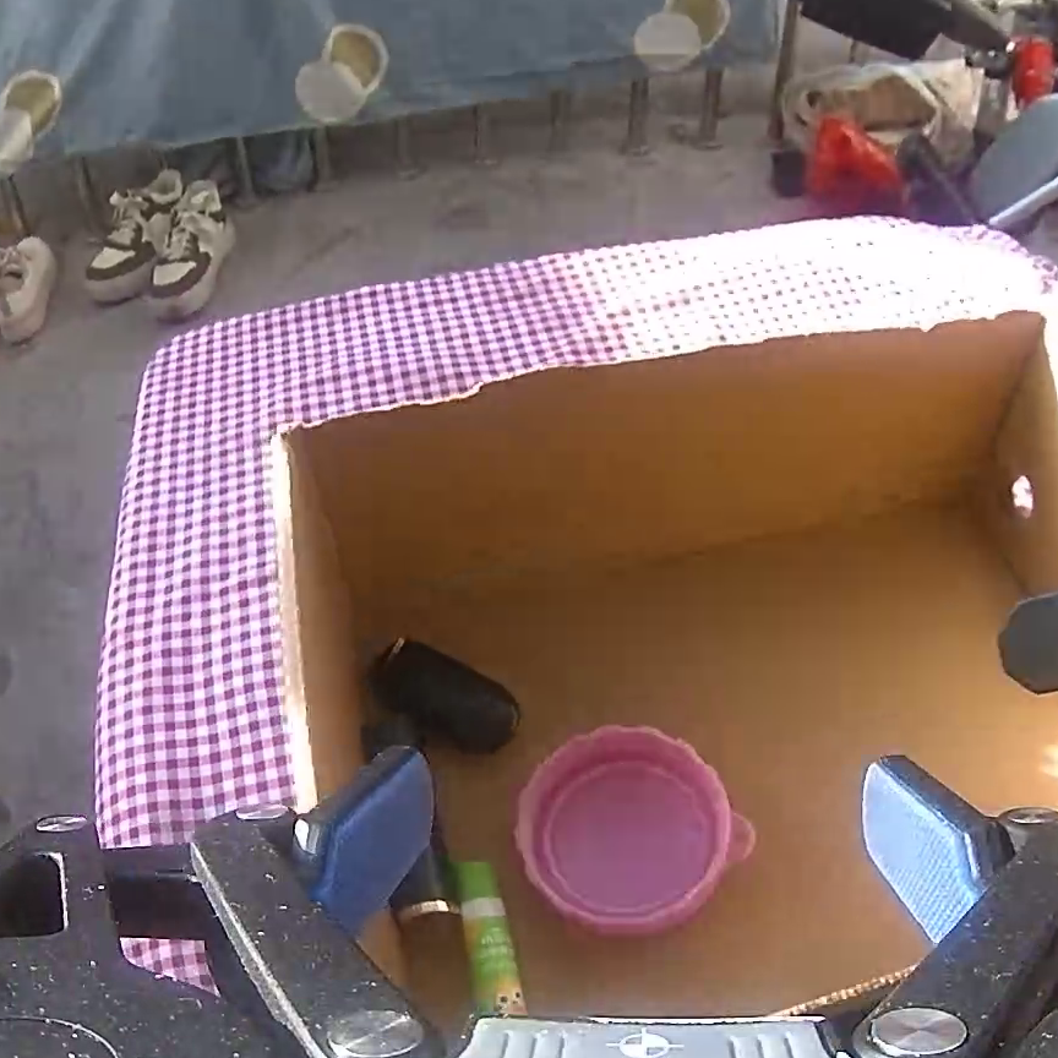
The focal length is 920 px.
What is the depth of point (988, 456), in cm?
38.3
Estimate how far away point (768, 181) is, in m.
1.49
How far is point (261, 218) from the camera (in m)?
1.34
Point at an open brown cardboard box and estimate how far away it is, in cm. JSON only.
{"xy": [965, 432], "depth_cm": 36.9}
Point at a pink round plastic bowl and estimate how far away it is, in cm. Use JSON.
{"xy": [628, 830], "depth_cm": 29.2}
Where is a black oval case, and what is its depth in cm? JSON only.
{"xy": [445, 696], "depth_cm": 31.5}
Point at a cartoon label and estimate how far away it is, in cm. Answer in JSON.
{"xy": [490, 941], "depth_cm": 25.5}
